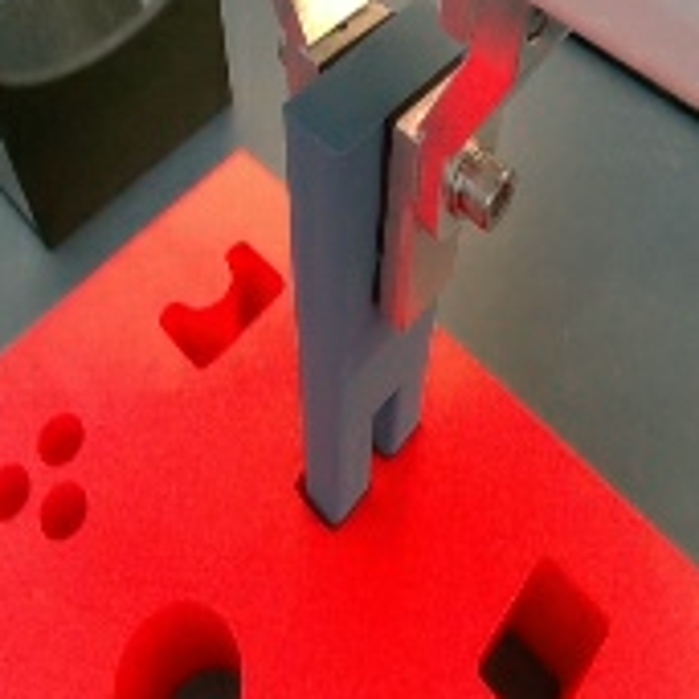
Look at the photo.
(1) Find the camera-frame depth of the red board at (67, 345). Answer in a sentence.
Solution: The distance between the camera and the red board at (67, 345) comes out to 8.7 inches.
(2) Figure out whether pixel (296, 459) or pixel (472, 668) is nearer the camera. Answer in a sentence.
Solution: Pixel (472, 668) and pixel (296, 459) differ in depth, and the closer of them is pixel (472, 668).
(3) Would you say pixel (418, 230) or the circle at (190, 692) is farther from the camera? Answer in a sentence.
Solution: Of pixel (418, 230) and the circle at (190, 692), the more distant from the viewpoint is the circle at (190, 692).
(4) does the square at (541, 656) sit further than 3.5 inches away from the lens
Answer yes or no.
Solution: yes
